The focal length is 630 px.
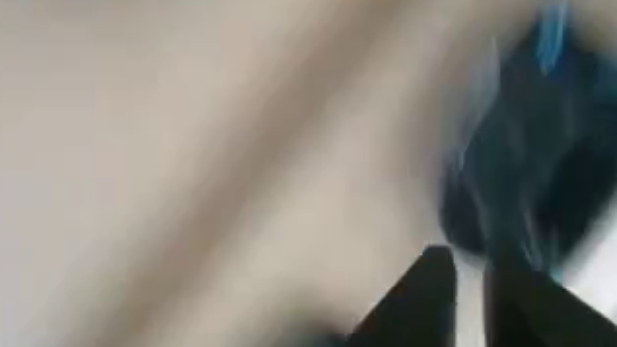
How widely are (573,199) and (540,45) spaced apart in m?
0.058

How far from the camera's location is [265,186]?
215mm

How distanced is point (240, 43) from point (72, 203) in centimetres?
8.1

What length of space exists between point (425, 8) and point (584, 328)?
152 millimetres

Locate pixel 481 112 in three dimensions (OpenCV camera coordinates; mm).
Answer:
(61, -22, 215)

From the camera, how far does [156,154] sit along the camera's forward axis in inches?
9.41

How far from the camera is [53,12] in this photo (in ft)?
0.696

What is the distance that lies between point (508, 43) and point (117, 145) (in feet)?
0.464

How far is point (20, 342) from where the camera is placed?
245 millimetres

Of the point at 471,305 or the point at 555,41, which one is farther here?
the point at 471,305

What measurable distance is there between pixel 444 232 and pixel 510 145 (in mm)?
46

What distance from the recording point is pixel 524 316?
7.7 centimetres

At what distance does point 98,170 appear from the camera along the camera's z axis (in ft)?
0.768

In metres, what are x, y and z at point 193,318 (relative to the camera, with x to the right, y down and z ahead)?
(-0.038, 0.049, 0.221)

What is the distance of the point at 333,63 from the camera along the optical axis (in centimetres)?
25.0

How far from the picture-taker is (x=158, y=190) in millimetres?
244

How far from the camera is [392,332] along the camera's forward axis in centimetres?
7.2

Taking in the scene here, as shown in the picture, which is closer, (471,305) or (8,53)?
(8,53)

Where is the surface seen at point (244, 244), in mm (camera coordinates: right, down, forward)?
(-20, 23, 214)

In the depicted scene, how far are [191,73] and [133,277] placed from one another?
0.082 m
